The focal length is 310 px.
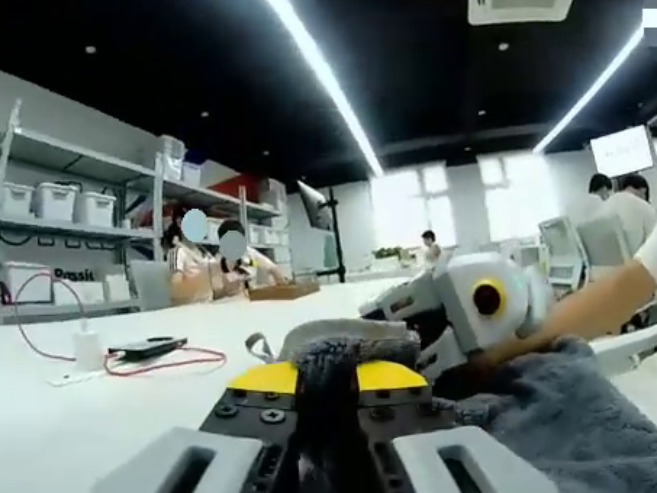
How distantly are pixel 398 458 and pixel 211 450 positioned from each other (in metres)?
0.04

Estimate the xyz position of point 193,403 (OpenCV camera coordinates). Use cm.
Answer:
(-8.7, 10.4, 16.8)

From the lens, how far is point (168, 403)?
172 millimetres

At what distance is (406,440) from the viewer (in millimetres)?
60

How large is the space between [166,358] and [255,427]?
0.761ft

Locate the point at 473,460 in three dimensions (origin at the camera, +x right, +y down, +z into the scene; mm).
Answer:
(32, 48, 50)

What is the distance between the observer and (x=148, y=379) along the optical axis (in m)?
0.21

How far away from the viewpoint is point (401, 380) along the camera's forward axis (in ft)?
0.30

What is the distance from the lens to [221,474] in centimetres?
4.8

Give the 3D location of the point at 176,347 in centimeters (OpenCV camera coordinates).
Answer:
(-15.0, 10.3, 26.8)

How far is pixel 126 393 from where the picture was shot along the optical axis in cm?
19.0

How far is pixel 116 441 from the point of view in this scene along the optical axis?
12.9cm

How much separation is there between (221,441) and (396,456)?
0.04 m

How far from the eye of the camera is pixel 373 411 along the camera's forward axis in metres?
0.08

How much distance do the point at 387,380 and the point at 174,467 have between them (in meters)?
0.07

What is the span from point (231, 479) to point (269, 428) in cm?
2.1

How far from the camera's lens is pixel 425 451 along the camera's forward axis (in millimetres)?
56
